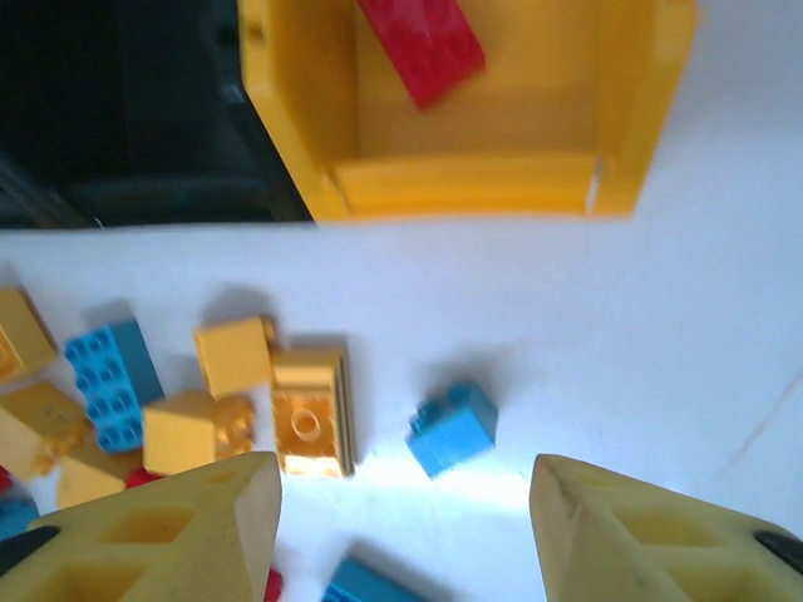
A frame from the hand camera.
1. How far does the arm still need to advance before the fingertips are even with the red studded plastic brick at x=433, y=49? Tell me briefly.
0.145 m more.
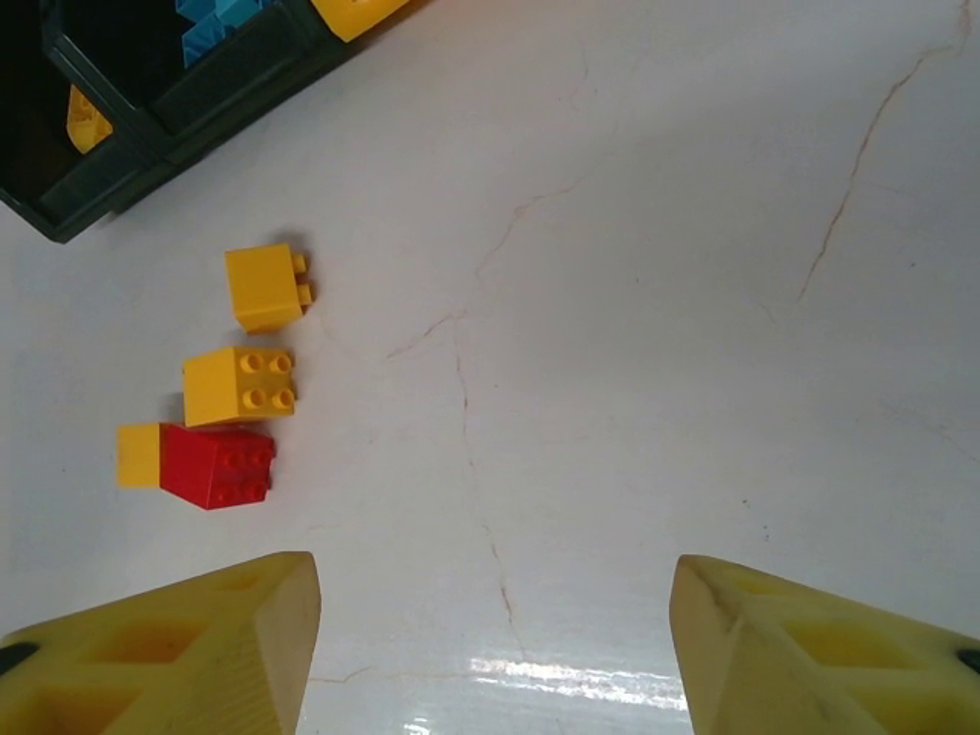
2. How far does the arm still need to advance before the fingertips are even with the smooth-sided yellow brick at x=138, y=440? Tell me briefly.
0.179 m more.
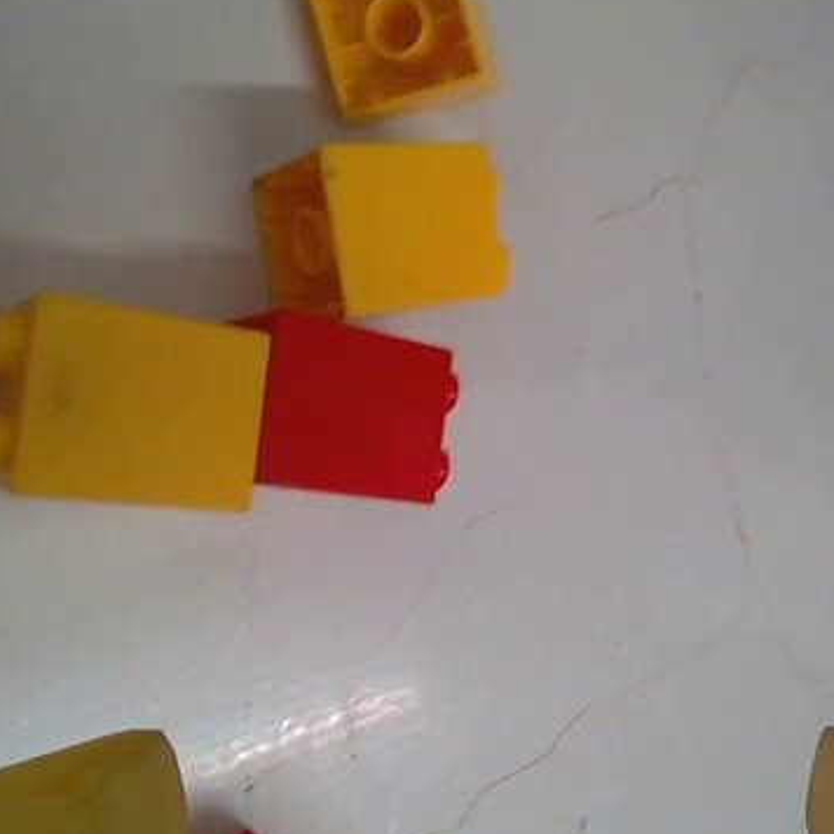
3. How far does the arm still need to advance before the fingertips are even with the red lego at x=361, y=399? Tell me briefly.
0.089 m more.
